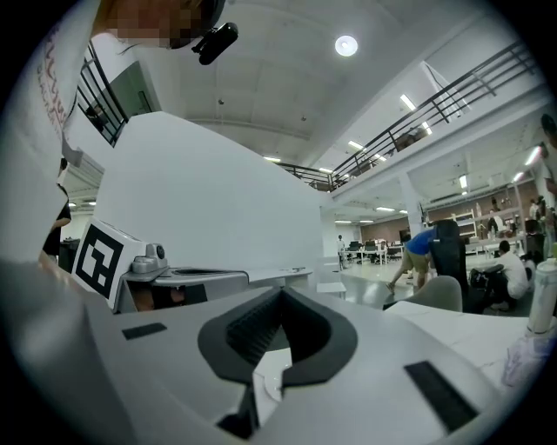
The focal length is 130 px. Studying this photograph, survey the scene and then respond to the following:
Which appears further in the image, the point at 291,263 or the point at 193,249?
the point at 291,263

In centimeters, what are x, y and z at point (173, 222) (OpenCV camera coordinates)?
(-119.3, 1.3, 121.7)

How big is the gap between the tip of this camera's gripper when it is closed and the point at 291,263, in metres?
1.863

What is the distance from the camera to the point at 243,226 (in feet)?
5.585

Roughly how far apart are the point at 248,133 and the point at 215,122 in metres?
1.469

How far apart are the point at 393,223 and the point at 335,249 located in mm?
3418

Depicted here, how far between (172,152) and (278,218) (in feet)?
5.677

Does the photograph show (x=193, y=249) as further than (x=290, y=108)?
No

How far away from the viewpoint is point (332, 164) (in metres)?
6.911

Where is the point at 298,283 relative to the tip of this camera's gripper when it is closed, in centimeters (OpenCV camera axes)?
(20.7, 66.9, 133.3)

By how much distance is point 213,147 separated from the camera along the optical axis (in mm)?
1685

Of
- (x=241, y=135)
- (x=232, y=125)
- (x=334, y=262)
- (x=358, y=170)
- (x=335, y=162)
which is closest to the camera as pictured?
(x=334, y=262)

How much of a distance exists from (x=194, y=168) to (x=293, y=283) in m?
1.901

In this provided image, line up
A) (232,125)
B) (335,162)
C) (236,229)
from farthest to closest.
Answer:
1. (335,162)
2. (232,125)
3. (236,229)

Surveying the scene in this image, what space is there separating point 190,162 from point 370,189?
3975 mm

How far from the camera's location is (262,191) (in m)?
1.905

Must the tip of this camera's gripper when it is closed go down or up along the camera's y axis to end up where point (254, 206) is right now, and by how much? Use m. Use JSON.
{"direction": "up", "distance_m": 0.268}

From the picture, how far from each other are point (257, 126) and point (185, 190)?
4.820 meters

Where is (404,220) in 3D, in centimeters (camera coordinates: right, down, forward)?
(600.5, -7.1, 508.4)

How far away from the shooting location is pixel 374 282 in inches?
121.64

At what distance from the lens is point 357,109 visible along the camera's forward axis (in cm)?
307.6

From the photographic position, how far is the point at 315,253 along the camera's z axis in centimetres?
206.8

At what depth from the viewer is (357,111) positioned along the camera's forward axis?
3102 mm

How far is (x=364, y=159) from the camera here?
3.609 m

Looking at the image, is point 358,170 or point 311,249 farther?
point 358,170

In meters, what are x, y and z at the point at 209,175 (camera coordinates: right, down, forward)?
(-0.963, -0.622, 1.573)

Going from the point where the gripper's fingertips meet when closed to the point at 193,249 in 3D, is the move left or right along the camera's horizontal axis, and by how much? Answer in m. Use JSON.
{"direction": "left", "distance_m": 0.997}
